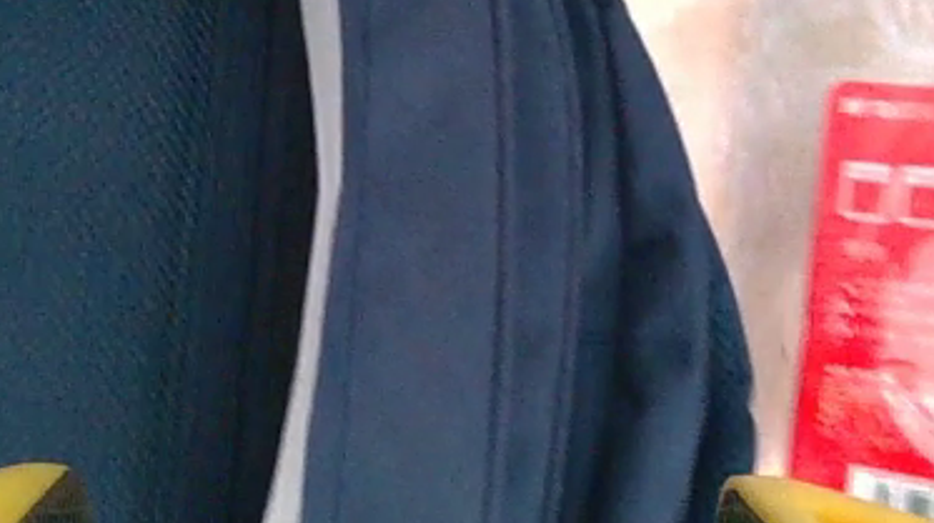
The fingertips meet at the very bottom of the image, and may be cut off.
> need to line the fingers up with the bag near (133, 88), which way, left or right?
left
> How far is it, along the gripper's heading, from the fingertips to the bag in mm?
~101 mm
